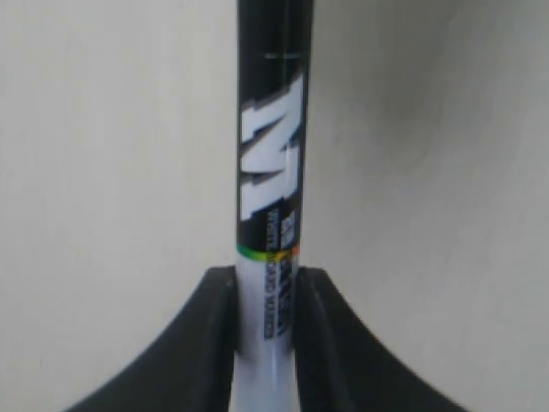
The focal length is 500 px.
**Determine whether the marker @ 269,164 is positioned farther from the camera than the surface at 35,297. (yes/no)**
no

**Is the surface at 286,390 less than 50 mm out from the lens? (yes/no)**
no

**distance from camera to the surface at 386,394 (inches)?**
about 2.8 in

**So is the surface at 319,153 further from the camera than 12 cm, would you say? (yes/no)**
yes

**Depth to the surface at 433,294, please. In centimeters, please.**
about 15.7 cm

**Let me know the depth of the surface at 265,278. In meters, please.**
about 0.102 m

